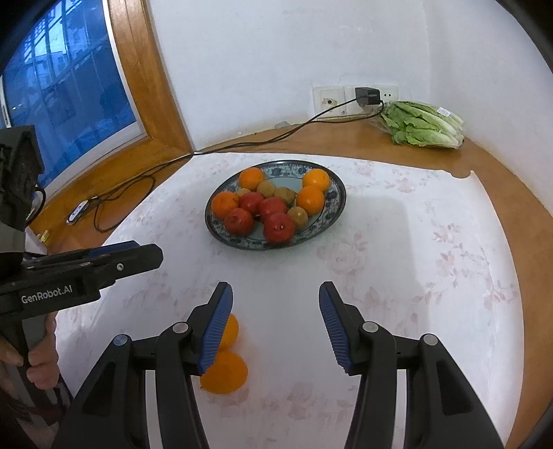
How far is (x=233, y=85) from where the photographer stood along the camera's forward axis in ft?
1.350

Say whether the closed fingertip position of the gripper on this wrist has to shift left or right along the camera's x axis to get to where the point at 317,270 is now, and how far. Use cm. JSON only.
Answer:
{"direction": "right", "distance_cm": 3.7}

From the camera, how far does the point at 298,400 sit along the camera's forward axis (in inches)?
4.74

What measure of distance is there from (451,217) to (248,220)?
9.85 inches

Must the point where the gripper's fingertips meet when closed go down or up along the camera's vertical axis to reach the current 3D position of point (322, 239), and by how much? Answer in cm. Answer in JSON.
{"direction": "up", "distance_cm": 2.9}

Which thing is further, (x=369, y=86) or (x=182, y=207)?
(x=369, y=86)

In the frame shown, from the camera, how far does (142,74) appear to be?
31.4 cm

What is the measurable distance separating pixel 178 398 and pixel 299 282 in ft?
0.523

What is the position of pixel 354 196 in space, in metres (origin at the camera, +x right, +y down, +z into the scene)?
(0.100, -0.047, 0.263)

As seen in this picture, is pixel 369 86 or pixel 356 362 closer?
pixel 356 362

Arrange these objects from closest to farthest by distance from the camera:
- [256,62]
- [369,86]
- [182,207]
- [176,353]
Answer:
[176,353]
[182,207]
[256,62]
[369,86]

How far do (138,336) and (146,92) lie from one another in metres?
0.501

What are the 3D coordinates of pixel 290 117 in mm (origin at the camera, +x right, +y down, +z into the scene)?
(35, -297, 494)

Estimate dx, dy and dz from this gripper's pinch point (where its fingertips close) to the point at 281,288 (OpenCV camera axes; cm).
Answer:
(0.3, 1.5, 6.3)

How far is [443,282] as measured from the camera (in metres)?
0.153

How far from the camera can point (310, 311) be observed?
17.2 cm

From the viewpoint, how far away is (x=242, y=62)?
0.374 m

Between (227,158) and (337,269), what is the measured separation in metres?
0.336

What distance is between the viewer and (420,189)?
249 millimetres

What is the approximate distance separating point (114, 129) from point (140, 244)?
649mm

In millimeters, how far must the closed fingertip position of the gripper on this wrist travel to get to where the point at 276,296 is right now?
62

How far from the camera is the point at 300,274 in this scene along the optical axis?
199 millimetres

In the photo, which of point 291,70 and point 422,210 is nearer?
point 422,210

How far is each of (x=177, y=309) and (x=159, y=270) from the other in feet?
0.215

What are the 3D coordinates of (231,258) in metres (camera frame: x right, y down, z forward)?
(-0.050, 0.028, 0.226)

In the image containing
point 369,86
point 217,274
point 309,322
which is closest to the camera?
point 309,322

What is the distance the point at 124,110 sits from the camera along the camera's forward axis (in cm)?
52.6
